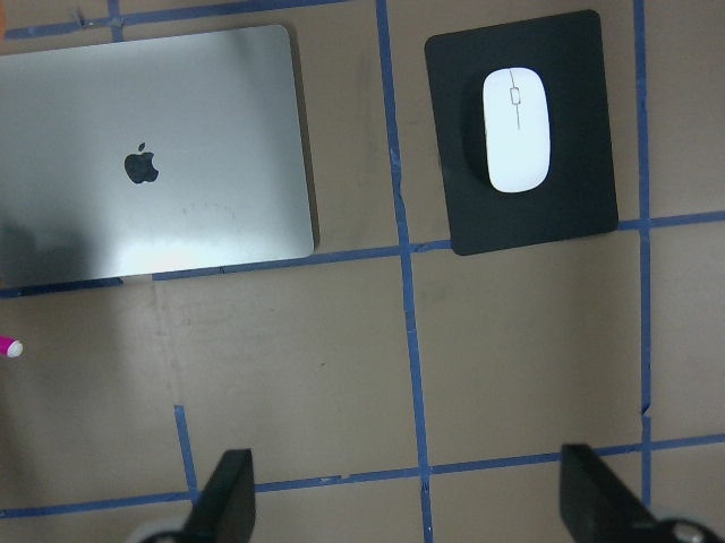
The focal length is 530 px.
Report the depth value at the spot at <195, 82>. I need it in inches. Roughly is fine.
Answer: 19
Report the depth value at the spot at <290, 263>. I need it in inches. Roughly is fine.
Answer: 20
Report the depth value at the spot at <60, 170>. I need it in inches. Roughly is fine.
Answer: 20
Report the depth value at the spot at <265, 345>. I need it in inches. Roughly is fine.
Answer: 21
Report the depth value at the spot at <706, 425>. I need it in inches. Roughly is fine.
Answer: 22
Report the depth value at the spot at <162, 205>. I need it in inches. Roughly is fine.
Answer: 20
